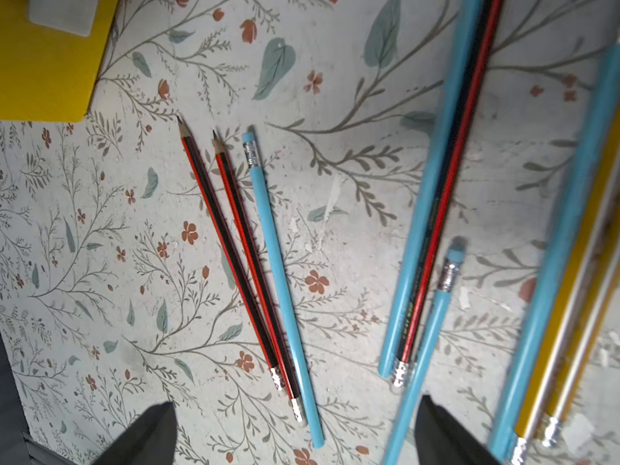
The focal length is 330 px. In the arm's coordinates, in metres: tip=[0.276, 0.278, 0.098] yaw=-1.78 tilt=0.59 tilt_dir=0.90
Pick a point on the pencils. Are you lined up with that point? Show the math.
Pencils: at (280, 280)
Where the gripper would land: (387, 310)
Offset right in the picture ≈ -0.065 m
Offset up in the picture ≈ 0.004 m
Picture right, in the arm's axes = (cos(yaw), sin(yaw)) = (cos(-1.78), sin(-1.78)) = (-0.208, -0.978)
Picture up, in the arm's axes = (-sin(yaw), cos(yaw)) = (0.978, -0.208)
Move = offset right × picture right + offset up × picture up = -0.065 × (-0.208, -0.978) + 0.004 × (0.978, -0.208) = (0.017, 0.063) m
New position = tip + move = (0.276, 0.278) + (0.017, 0.063) = (0.293, 0.341) m
Length of the move = √(0.017² + 0.063²) = 0.065 m
Lined up (within 0.02 m)? 0.065 ≥ 0.02, so no
